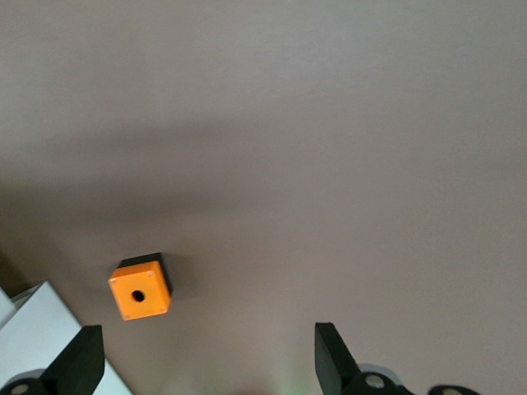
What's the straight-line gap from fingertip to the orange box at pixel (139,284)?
0.410 m
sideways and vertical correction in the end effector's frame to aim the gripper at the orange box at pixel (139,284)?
left by 0.128 m, down by 0.115 m
